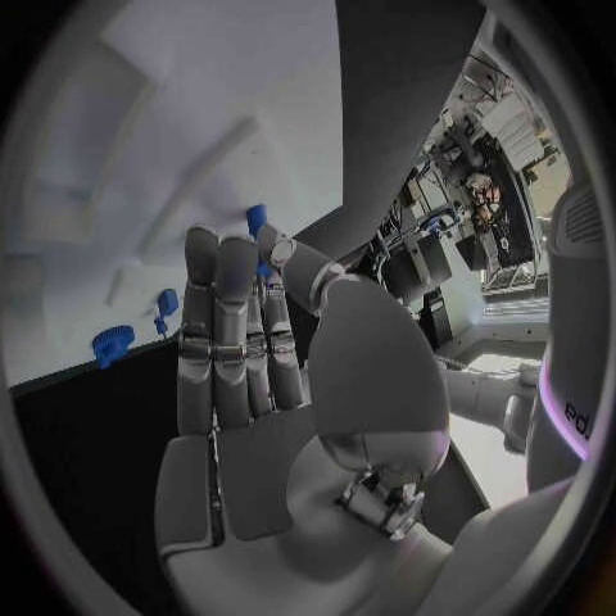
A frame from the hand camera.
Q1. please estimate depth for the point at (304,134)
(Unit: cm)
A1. 8.6cm

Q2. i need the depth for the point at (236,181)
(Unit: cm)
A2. 9.2cm

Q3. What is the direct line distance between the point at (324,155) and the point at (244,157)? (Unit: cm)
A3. 6.3cm

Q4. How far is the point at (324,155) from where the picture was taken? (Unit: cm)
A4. 11.1cm

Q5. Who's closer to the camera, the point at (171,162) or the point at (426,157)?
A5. The point at (171,162)

